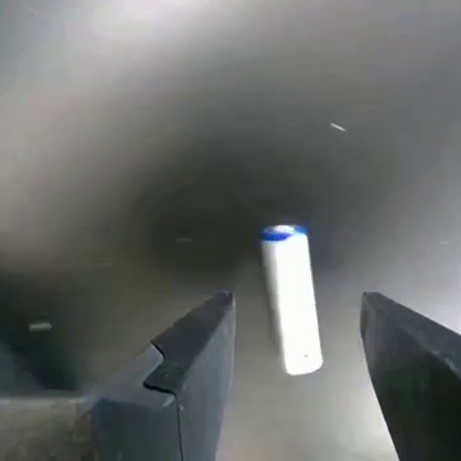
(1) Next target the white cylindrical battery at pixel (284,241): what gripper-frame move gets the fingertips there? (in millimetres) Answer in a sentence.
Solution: To touch the white cylindrical battery at pixel (284,241), the robot must shift its gripper 3 millimetres left, 13 millimetres up and 15 millimetres forward.
